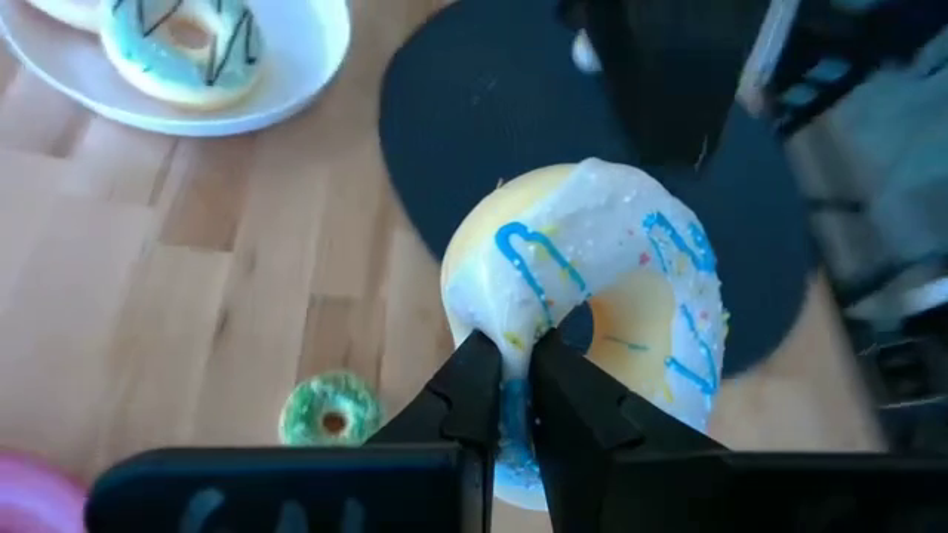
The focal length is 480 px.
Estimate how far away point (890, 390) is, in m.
0.344
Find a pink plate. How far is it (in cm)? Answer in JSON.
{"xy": [40, 496], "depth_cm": 18.7}
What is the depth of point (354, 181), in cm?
31.3
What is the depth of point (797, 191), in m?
0.436
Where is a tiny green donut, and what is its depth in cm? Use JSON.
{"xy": [331, 416], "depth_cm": 23.3}
